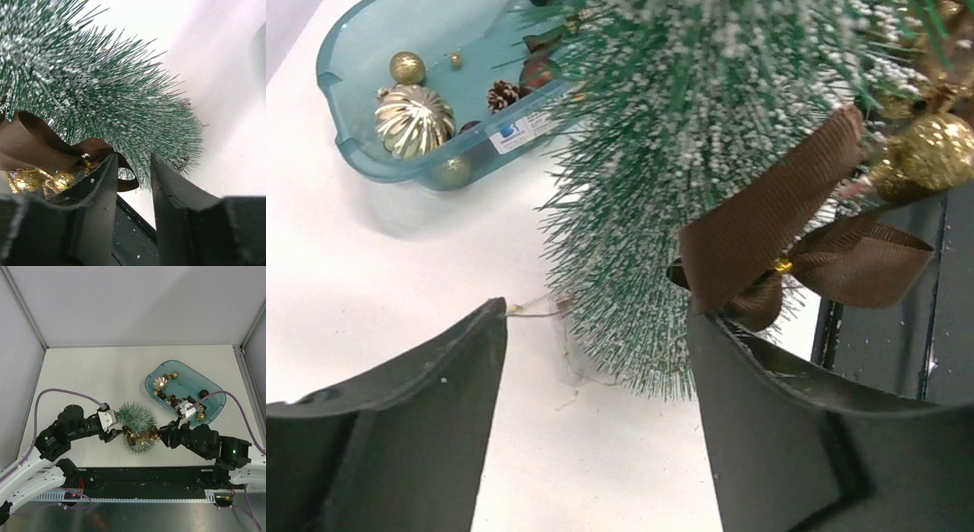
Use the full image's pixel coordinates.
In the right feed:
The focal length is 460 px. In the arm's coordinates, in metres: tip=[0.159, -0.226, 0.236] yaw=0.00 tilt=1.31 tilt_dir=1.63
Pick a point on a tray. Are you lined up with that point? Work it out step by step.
Tray: pixel (340, 96)
Spot straight below the gripper: (664, 393)
Error right in the picture ≈ -0.303 m
Error up in the picture ≈ 0.289 m
Picture right, in the arm's axes = (cos(yaw), sin(yaw)) = (cos(0.00), sin(0.00)) = (1.000, 0.000)
Picture up, in the arm's axes = (-sin(yaw), cos(yaw)) = (0.000, 1.000)
Move = error right * picture right + error up * picture up = -0.303 * (1.000, 0.000) + 0.289 * (0.000, 1.000) = (-0.303, 0.289) m
Goal = tip + move = (0.159, -0.226) + (-0.303, 0.289) = (-0.144, 0.063) m
Distance to move = sqrt((-0.303)^2 + 0.289^2) = 0.419 m
Lined up (within 0.02 m)? 0.419 >= 0.02, so no
